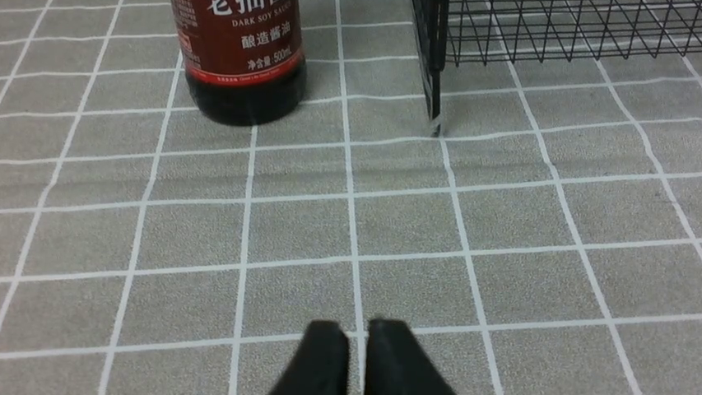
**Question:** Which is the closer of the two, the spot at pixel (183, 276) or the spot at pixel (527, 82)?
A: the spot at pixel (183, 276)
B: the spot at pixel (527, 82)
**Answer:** A: the spot at pixel (183, 276)

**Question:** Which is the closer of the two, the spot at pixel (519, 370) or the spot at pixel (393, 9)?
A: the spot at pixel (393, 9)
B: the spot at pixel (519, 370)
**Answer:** B: the spot at pixel (519, 370)

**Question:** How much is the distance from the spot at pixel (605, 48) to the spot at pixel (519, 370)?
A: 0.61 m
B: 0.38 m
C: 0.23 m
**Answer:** C: 0.23 m

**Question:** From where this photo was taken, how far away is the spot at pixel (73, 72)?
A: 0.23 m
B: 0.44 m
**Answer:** B: 0.44 m

